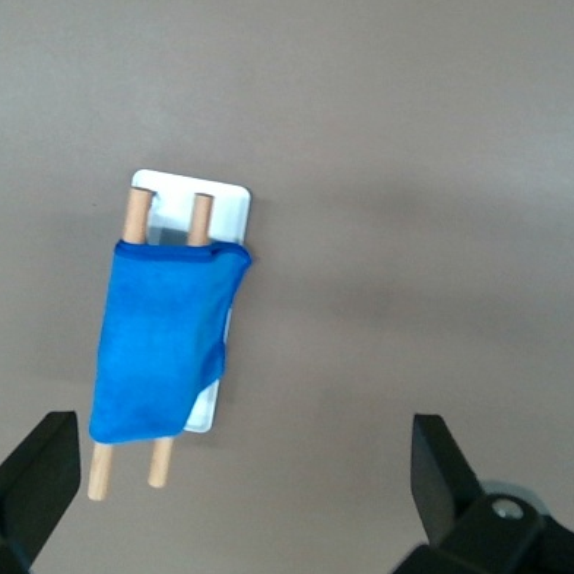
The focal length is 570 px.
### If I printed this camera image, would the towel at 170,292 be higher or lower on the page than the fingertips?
In the camera image, the towel at 170,292 appears higher than the fingertips.

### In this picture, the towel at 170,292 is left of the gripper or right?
Left.

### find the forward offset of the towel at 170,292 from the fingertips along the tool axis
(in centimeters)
Still 24.2 centimeters.

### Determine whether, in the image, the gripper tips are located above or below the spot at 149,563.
The gripper tips appear above the spot at 149,563 in the image.

